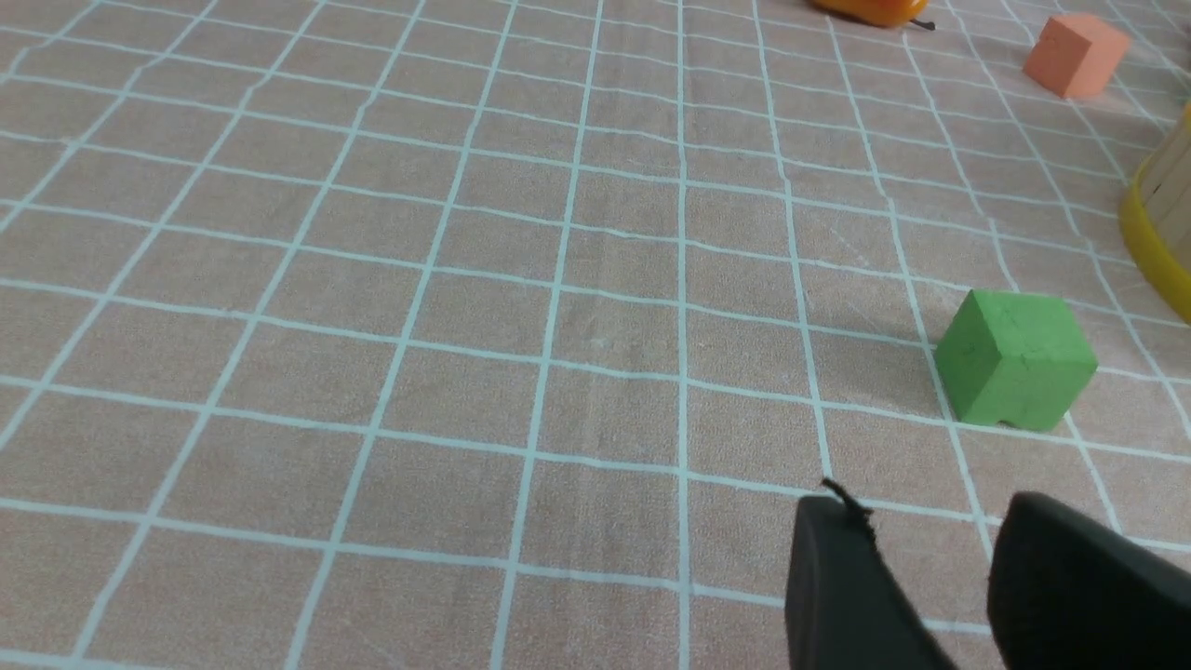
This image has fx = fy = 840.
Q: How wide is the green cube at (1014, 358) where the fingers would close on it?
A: About 5.7 cm.
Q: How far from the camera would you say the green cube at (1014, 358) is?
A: About 29.1 cm.
